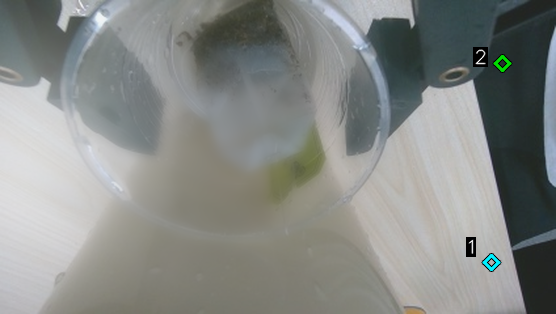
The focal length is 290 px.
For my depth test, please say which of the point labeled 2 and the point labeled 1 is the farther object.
point labeled 1
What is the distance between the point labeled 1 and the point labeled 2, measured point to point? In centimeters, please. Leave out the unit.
21.3
